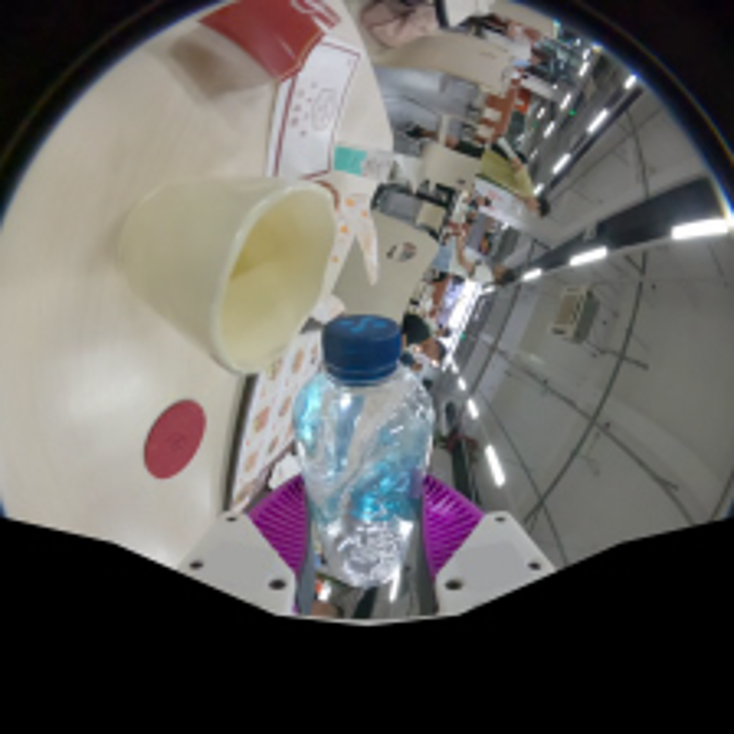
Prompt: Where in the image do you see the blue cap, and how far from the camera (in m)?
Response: [362, 342], 0.08 meters

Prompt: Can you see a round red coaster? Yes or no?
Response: yes

